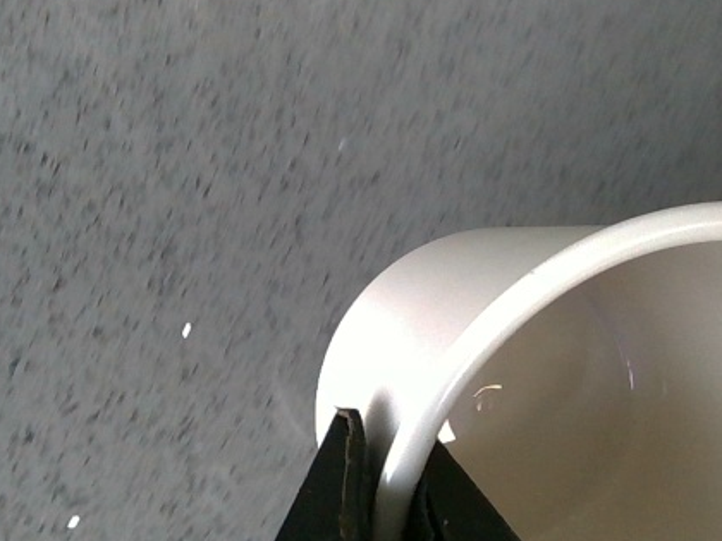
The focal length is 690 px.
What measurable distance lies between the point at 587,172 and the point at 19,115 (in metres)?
0.21

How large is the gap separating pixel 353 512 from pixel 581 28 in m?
0.26

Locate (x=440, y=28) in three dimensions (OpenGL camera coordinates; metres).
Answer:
(0.030, 0.093, -0.269)

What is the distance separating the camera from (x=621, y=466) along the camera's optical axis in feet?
0.56

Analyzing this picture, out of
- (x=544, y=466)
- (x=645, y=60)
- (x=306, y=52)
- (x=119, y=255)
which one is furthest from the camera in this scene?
(x=645, y=60)

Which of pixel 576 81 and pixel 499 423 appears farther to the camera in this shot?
pixel 576 81

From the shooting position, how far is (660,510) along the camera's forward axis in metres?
0.15

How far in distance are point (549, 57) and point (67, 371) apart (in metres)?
0.21

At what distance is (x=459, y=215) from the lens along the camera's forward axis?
0.26m

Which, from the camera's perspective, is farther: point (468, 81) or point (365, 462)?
point (468, 81)

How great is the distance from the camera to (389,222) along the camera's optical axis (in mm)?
255

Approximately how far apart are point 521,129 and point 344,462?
8.32 inches

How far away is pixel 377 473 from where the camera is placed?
83 mm

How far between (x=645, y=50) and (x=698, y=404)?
179 mm

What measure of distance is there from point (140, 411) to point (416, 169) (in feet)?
0.44

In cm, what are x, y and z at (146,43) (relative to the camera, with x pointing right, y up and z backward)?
(-7.8, 8.3, -24.7)

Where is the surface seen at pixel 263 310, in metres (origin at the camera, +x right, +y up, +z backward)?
(-0.035, -0.014, -0.242)

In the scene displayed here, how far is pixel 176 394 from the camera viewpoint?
0.764 feet

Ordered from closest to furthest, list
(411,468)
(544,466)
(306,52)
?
(411,468), (544,466), (306,52)

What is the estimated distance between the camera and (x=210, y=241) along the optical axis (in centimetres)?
24.1

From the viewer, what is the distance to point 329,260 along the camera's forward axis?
0.816ft

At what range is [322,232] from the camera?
249 mm
